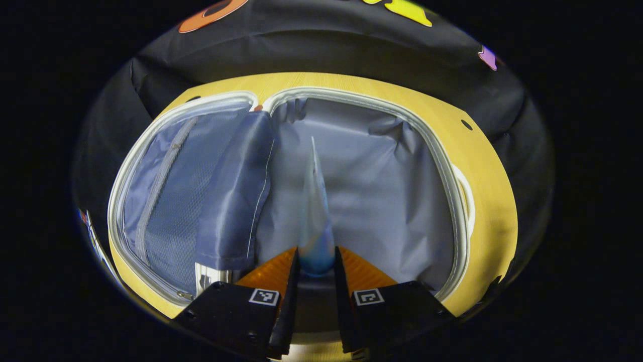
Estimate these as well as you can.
additional distance the suitcase at pixel <381, 166> beyond the surface at <452, 168> (centimeters)	6.9
d_depth(the surface at <291, 209>, the surface at <256, 288>) (centimeters)	8.9
camera range to the surface at <283, 93> (centimeters)	16.2
farther one between the surface at <385, 121> and the surface at <397, 219>	surface at <385, 121>
the surface at <358, 296> depth estimate (centimeters)	6.0
